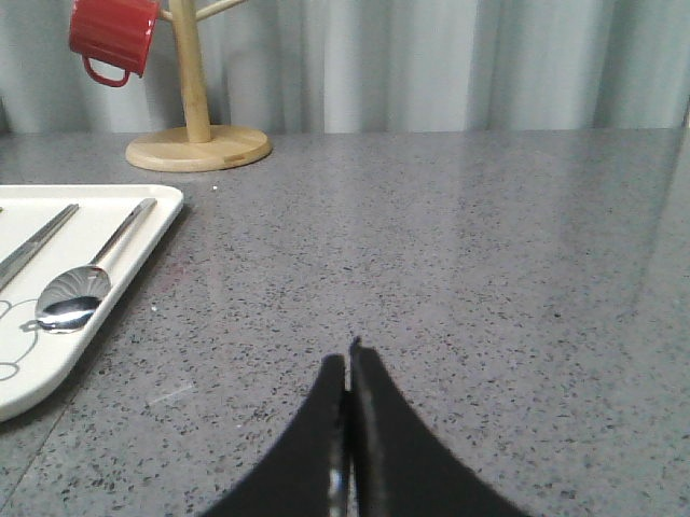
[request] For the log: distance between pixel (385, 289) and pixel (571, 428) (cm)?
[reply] 12.9 cm
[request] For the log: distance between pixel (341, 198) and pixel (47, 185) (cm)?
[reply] 24.5 cm
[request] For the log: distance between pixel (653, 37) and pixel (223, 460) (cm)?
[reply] 66.3 cm
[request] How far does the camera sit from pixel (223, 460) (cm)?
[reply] 20.3 cm
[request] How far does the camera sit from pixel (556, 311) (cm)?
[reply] 29.2 cm
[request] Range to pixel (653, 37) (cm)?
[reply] 61.7 cm
